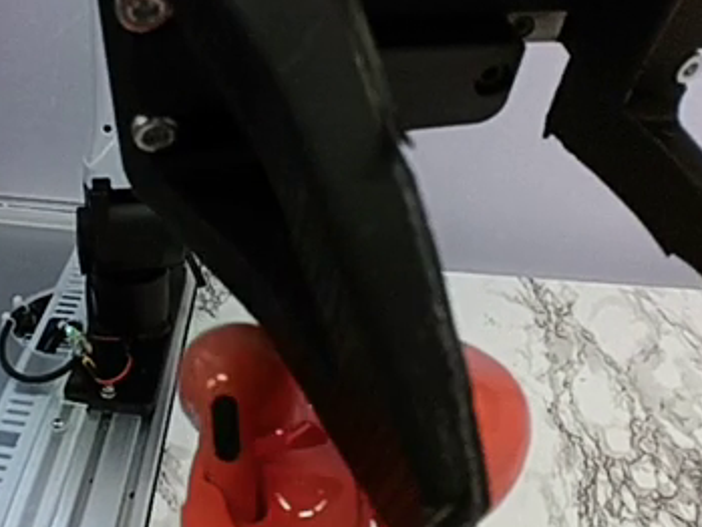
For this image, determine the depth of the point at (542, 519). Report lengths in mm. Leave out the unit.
453

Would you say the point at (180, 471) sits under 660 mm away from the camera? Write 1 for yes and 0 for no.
1

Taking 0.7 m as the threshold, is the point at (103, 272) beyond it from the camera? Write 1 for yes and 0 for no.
0

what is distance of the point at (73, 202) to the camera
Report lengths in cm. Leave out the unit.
73.2

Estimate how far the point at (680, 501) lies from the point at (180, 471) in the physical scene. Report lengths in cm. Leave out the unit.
37.4

